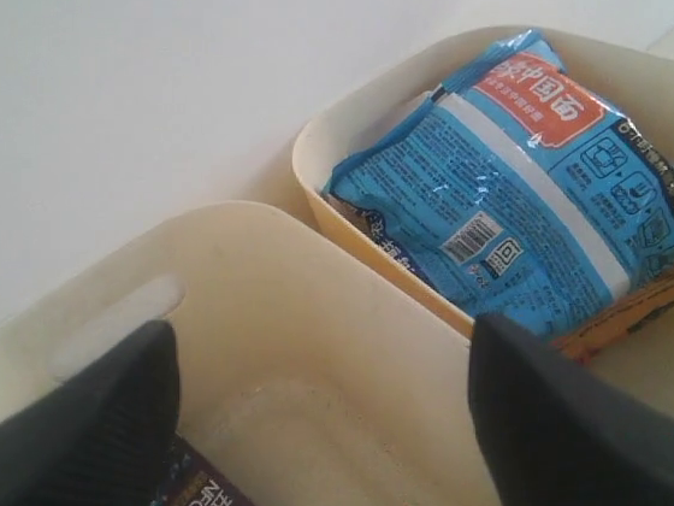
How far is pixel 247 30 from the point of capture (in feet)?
0.896

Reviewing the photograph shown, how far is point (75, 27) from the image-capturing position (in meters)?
0.225

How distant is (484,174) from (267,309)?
0.135m

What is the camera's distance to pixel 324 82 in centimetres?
31.8

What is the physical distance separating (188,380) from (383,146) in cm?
17.3

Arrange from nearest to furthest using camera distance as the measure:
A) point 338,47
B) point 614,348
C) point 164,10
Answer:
point 164,10 → point 338,47 → point 614,348

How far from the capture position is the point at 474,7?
14.27 inches

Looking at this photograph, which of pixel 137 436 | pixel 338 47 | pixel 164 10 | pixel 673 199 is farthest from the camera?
pixel 338 47

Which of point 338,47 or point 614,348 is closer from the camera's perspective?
point 338,47

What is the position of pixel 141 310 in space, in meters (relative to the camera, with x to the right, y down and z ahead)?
(-0.102, 0.030, 0.308)

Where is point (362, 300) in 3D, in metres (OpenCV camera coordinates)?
(0.011, 0.020, 0.255)

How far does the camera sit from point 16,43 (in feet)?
0.706

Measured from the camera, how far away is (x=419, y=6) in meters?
0.334

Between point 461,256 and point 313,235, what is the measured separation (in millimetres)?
85

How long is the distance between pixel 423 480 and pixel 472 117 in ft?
0.612

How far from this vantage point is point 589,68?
12.47 inches

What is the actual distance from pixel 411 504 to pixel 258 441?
93mm

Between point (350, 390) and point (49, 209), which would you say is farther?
point (350, 390)

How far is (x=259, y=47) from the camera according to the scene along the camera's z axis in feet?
0.924

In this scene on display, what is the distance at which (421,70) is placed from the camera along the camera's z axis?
0.344m

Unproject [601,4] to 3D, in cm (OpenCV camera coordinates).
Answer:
(19.9, -18.7, 44.6)

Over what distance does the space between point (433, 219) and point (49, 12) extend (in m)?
0.194

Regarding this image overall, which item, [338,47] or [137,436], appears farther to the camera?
[338,47]
